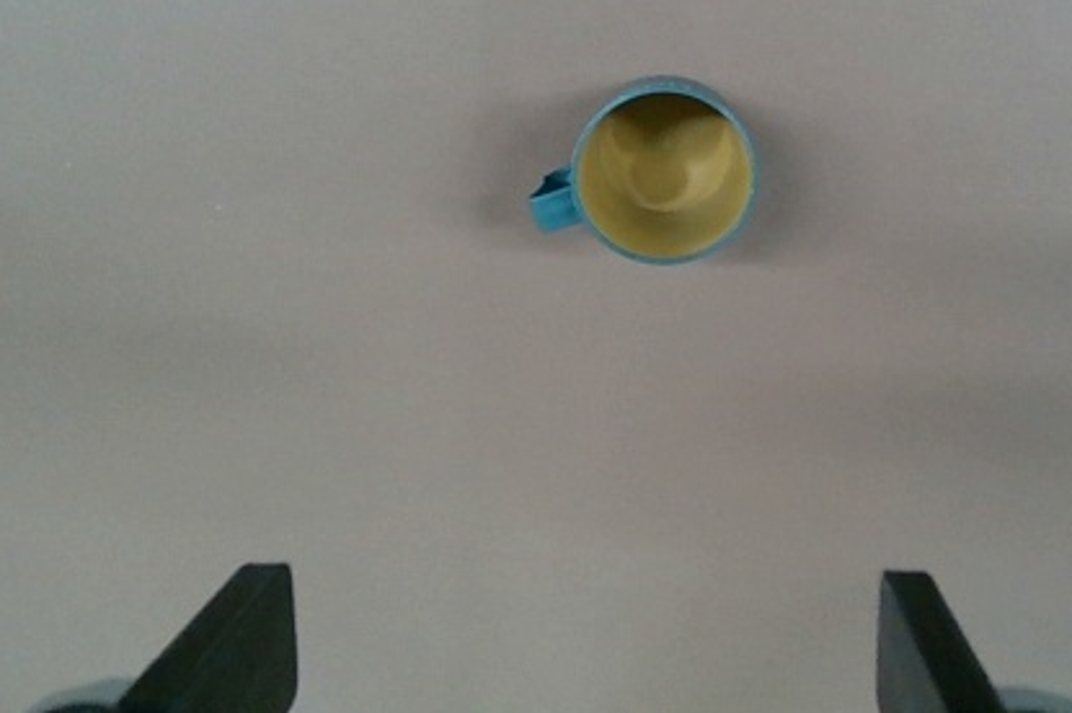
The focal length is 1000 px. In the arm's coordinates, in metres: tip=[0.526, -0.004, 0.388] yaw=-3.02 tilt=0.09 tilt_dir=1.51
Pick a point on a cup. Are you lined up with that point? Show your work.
Cup: pixel (659, 179)
Going straight down, the gripper lands at: (646, 192)
Gap right in the image: about 0.007 m
Gap up in the image: about 0.007 m
Image right, in the arm's axes = (cos(yaw), sin(yaw)) = (cos(-3.02), sin(-3.02)) = (-0.993, -0.121)
Image up, in the arm's axes = (-sin(yaw), cos(yaw)) = (0.121, -0.993)
Move = gap right * image right + gap up * image up = 0.007 * (-0.993, -0.121) + 0.007 * (0.121, -0.993) = (-0.006, -0.008) m
New position = tip + move = (0.526, -0.004) + (-0.006, -0.008) = (0.520, -0.012) m
Length of the move = sqrt((-0.006)^2 + (-0.008)^2) = 0.010 m
Lined up (within 0.02 m)? 0.010 < 0.02, so yes
